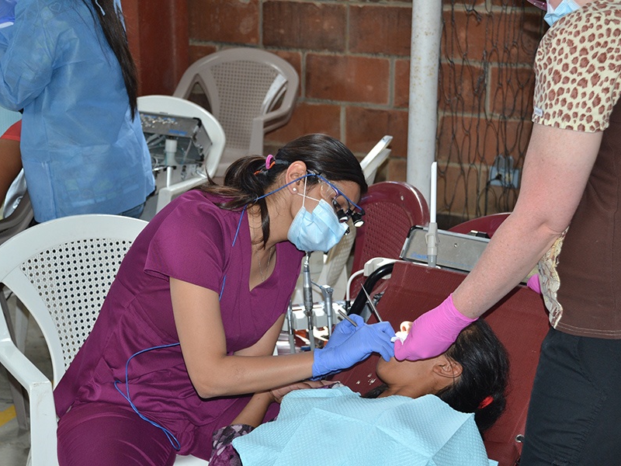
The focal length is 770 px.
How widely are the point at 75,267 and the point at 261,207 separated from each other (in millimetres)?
602

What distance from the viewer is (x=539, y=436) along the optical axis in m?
1.25

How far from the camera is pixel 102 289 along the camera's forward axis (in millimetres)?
2085

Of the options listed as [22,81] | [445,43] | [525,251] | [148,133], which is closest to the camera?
[525,251]

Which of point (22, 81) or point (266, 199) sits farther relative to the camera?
point (22, 81)

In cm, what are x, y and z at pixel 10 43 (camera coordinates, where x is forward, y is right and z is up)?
(236, -92, 58)

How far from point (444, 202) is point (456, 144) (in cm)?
31

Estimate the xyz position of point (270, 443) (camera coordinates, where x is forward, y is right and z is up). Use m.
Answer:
(1.47, -0.08, -0.40)

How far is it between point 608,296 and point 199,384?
82 cm

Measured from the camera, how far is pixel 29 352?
3055mm

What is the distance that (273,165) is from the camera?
171 centimetres

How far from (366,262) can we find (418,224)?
0.62 ft

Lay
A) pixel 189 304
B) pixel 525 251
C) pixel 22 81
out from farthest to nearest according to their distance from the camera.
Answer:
pixel 22 81 > pixel 189 304 > pixel 525 251

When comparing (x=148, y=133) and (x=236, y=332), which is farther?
(x=148, y=133)

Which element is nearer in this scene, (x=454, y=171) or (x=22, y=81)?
(x=22, y=81)

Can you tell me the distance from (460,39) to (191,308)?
8.66ft

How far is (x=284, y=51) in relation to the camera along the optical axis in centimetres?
412

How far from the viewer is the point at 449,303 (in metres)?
1.36

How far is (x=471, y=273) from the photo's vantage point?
130cm

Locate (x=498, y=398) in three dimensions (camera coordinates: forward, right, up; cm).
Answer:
(164, 40, -35)

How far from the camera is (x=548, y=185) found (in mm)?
1123

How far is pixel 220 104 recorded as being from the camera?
4.20m

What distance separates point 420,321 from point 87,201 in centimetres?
140
